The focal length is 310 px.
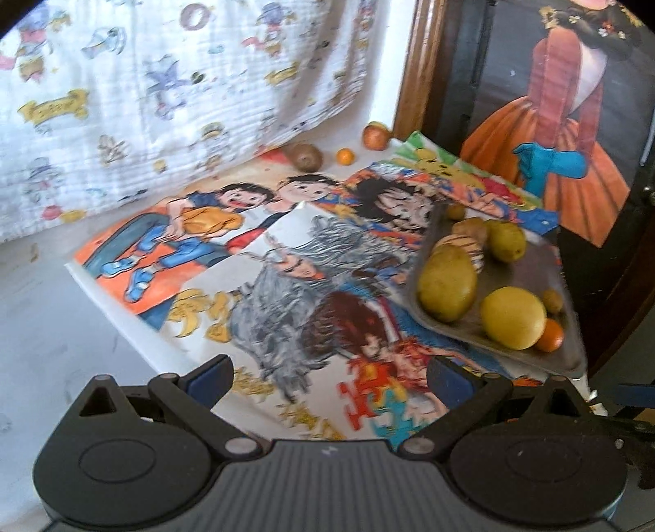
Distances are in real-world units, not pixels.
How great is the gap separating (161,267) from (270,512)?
0.260 m

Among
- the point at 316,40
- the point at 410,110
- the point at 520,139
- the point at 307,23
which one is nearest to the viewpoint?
the point at 307,23

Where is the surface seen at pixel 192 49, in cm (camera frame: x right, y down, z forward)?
(-14.5, -24.8, 22.4)

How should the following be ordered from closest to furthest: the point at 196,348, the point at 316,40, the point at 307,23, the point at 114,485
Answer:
the point at 114,485 < the point at 196,348 < the point at 307,23 < the point at 316,40

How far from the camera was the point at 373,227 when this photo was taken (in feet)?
1.197

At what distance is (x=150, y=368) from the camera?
18.5 centimetres

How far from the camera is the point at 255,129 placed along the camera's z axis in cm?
37.5

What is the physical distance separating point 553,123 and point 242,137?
87.0 cm

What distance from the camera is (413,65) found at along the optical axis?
583 mm

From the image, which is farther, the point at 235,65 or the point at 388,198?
the point at 388,198

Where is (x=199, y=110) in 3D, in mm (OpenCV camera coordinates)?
(-148, -197, 281)

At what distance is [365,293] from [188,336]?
0.147 meters

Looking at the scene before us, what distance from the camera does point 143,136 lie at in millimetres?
240

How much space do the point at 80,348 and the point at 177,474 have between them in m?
0.221

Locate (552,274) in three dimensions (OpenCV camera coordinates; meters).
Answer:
(0.305, -0.013, 0.334)

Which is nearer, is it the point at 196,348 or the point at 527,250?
the point at 196,348

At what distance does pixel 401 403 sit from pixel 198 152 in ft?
1.095

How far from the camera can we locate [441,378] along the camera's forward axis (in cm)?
12.0

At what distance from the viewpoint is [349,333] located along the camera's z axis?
0.716 feet

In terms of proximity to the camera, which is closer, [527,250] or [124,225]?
[124,225]

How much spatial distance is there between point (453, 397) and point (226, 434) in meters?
0.087

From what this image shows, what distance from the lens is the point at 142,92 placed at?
0.212 m

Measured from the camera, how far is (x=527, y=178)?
0.767 metres
